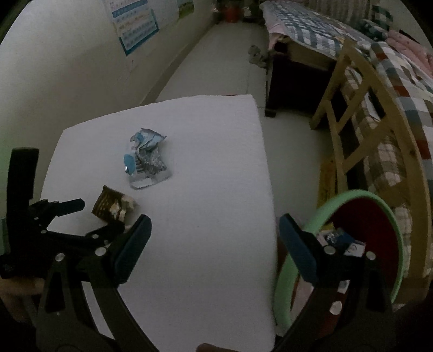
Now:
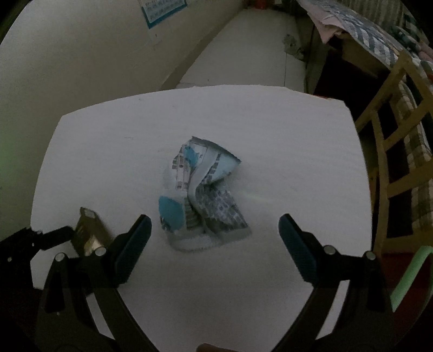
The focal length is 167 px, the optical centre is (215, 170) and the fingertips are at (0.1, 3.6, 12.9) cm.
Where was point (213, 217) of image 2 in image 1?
[148, 163]
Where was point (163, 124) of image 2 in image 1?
[131, 127]
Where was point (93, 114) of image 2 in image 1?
[87, 126]
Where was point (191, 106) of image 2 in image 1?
[147, 115]
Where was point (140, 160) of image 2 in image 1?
[118, 147]
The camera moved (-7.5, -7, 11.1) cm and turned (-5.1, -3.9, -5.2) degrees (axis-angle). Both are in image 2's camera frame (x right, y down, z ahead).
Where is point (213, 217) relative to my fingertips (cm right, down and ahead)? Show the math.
Same point in image 1: (148, 163)
Lens distortion: small
Without the rotation = (148, 163) rotated by (5.1, 3.9, 5.2) degrees = (162, 143)
Parallax in y = 143 - 217 = -74 px
Pixels from centre = 143 - 170 = -27 px
Depth = (focal length * move down - pixels from centre * move ahead) / parallax = (167 * (-7) - (-27) * 11.1) / (-74) = (-1169 - (-299.7)) / (-74) = -869.3 / (-74) = 11.7 cm
Right of the camera: about -0.1 cm
Down from the camera: about 3.5 cm
Offset = (right, down, depth) - fingertips = (-0.1, 3.5, 11.7) - (0.1, 3.6, 12.9) = (-0.2, -0.1, -1.2) cm
Between the fingers? yes
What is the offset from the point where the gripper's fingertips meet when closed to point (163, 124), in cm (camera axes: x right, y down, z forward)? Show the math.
Same point in image 1: (131, 127)
Lens distortion: too large to triangulate
Depth by eye: about 17.8 cm
Right of the camera: about -5.8 cm
Down from the camera: about -5.1 cm
Offset = (right, down, depth) - fingertips = (-5.8, -5.1, 17.8) - (0.1, 3.6, 12.9) = (-5.9, -8.7, 4.9) cm
Between the fingers? no
